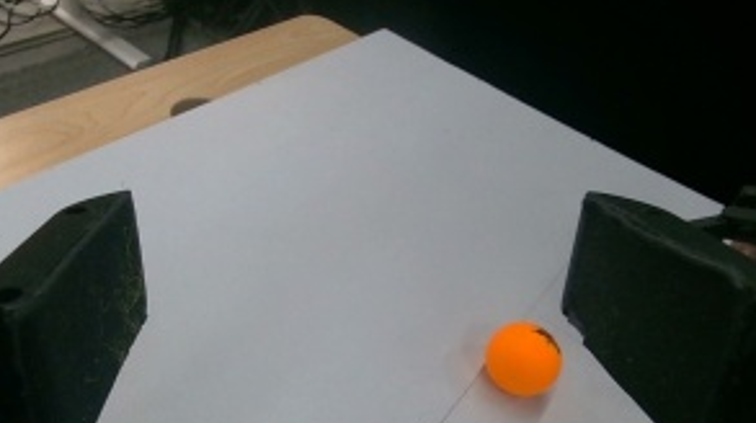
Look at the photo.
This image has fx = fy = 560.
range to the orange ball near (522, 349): 11.6 inches
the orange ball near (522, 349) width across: 1.5 inches
